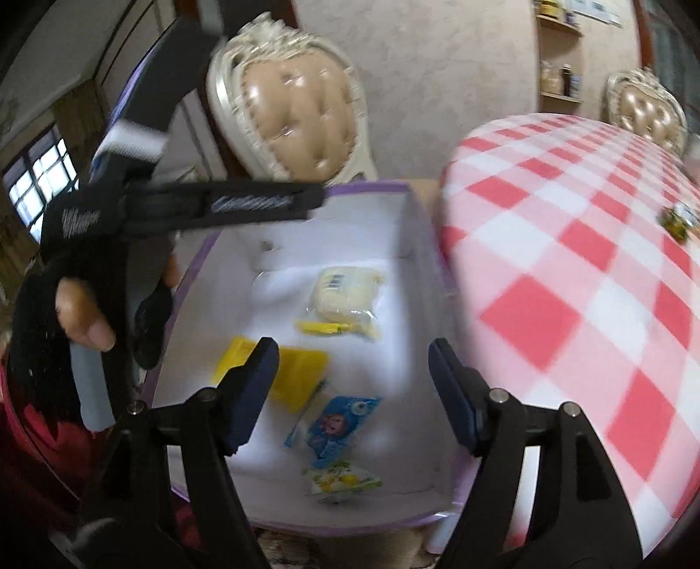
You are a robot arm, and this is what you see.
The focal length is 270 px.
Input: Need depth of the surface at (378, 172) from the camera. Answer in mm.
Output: 1293 mm.
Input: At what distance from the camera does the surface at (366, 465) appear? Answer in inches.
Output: 7.3 in.
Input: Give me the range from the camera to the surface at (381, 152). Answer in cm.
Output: 120.2 cm.
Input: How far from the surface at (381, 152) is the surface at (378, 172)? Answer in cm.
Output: 11.7 cm.
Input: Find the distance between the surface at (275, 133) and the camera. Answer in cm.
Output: 50.8 cm.
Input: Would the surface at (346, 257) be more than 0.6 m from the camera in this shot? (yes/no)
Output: No.
